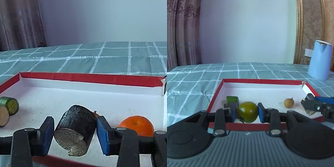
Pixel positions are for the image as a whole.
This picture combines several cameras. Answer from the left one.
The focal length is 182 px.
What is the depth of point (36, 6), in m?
1.35
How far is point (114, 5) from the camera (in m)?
1.06
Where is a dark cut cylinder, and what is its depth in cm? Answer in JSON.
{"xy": [76, 134], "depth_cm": 12.7}
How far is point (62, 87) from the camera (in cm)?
36.9
